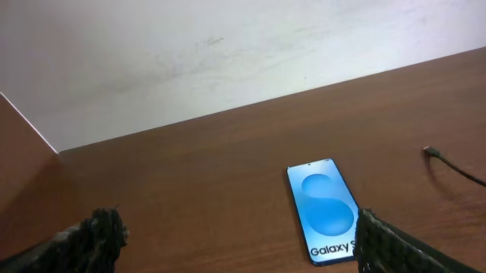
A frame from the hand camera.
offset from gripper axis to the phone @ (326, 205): Right: 109 mm; down: 149 mm.
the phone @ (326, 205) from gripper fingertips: 257 mm.
